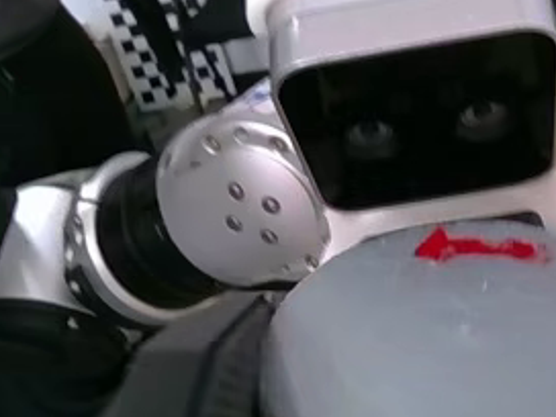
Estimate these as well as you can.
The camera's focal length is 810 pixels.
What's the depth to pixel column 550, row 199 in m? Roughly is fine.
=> Depth: 0.13 meters.
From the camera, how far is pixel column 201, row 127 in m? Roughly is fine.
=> That's 0.25 meters.
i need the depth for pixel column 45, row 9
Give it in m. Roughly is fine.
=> The depth is 0.92 meters.
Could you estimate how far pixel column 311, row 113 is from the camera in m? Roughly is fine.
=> That's 0.12 meters.
